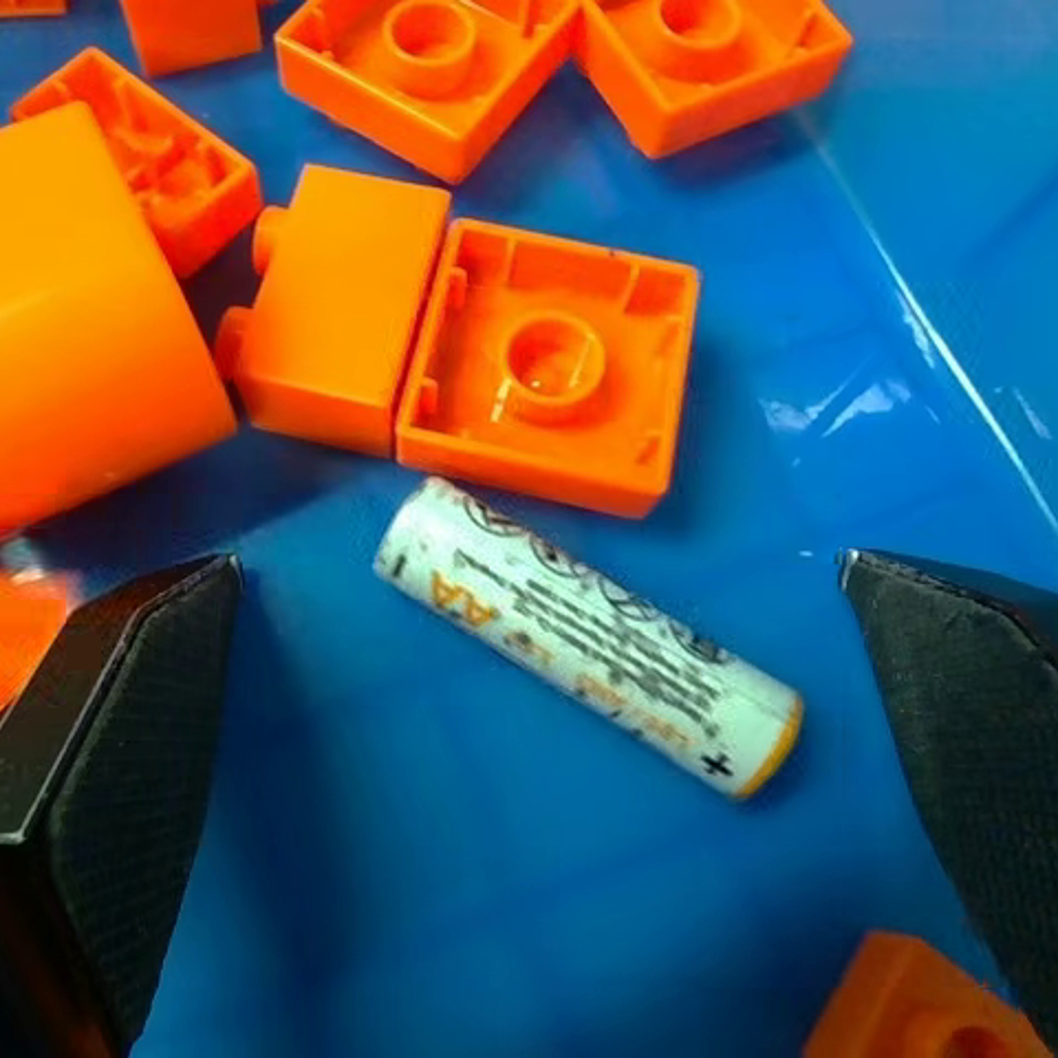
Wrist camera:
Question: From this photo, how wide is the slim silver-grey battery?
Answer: About 0.013 metres across.

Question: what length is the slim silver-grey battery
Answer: 0.049 metres.

